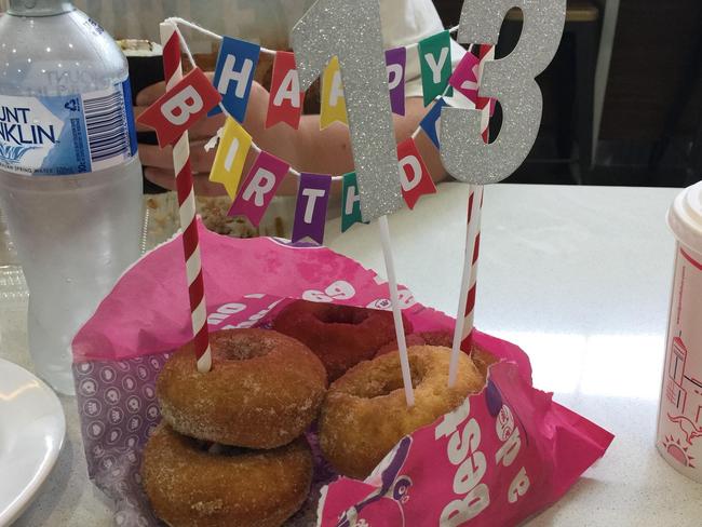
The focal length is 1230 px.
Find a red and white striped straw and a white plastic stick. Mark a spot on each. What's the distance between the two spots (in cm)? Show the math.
Red and white striped straw: pixel (187, 204), depth ≈ 57.8 cm
White plastic stick: pixel (466, 284), depth ≈ 58.8 cm
Gap in the image plane ≈ 13.7 cm
Depth gap = 58.8 − 57.8 = 1.0 cm
Distance = √(gap in the image plane² + depth gap²) = √(13.7² + 1.0²) = 13.7 cm
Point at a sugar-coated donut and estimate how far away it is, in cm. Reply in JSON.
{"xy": [243, 390], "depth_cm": 58.4}
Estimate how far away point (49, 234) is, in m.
0.729
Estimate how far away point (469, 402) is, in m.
0.576
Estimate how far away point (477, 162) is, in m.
0.552
